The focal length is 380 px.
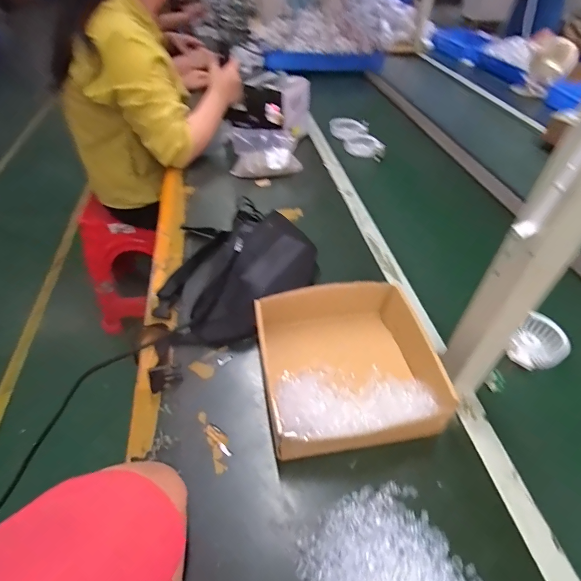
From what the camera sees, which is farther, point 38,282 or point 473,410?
point 38,282

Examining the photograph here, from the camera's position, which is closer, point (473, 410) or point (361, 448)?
point (361, 448)

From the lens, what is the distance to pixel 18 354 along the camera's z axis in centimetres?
130.9

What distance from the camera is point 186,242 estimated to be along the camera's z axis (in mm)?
715

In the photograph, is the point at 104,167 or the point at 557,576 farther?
the point at 104,167

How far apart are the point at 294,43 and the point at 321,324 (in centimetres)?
140.4

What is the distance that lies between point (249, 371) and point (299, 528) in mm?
199

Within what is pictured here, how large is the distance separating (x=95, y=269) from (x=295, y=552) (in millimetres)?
1144

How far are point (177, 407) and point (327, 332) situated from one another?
0.739 ft

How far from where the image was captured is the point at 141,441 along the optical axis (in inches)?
17.27

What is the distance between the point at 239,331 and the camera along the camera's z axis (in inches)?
21.58

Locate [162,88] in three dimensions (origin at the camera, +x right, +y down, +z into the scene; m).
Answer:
(-0.295, -0.465, 0.878)

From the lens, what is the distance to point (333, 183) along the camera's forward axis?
2.844 ft

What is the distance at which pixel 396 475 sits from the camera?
1.364 ft

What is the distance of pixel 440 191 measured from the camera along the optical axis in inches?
30.90

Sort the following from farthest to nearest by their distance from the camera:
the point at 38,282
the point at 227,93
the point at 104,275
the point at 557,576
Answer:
the point at 38,282 > the point at 104,275 > the point at 227,93 > the point at 557,576

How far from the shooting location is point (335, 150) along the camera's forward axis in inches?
42.21

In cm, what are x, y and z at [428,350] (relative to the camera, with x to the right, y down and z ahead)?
(17.2, 7.5, 46.5)

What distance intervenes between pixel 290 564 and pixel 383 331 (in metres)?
0.31

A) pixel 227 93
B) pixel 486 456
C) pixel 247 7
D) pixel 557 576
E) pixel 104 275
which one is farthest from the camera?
pixel 247 7

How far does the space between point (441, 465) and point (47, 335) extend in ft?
5.22

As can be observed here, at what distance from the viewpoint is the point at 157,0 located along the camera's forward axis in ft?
3.02

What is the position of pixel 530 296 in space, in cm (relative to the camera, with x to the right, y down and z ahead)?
(24.2, 0.6, 38.0)
